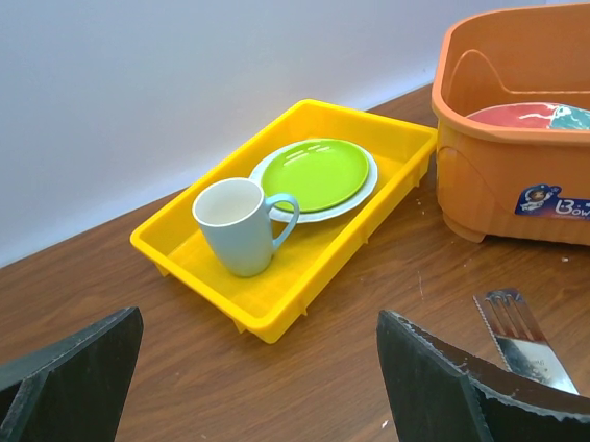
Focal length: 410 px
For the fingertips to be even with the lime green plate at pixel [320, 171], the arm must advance 38.1 cm.
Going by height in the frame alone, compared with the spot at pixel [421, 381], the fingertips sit higher.
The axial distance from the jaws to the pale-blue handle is 27.0 cm.
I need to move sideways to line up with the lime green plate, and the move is 6.8 cm to the right.
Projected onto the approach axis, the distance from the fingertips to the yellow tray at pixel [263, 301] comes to 20.0 cm.
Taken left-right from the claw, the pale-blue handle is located 1.1 cm to the right.
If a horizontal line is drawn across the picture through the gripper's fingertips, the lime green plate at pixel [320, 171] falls above it.
